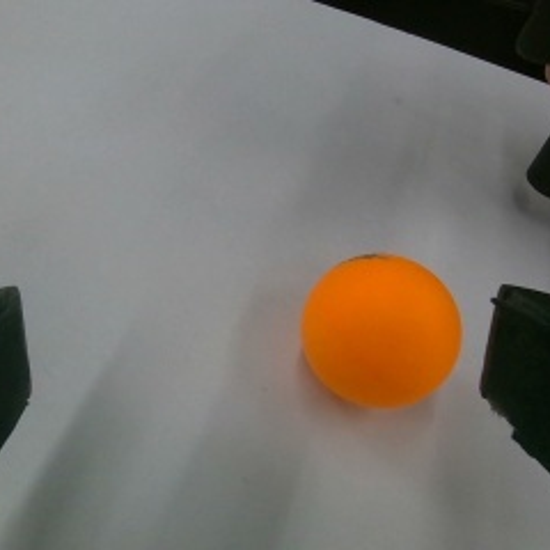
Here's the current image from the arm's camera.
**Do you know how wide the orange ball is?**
Probably around 38 mm.

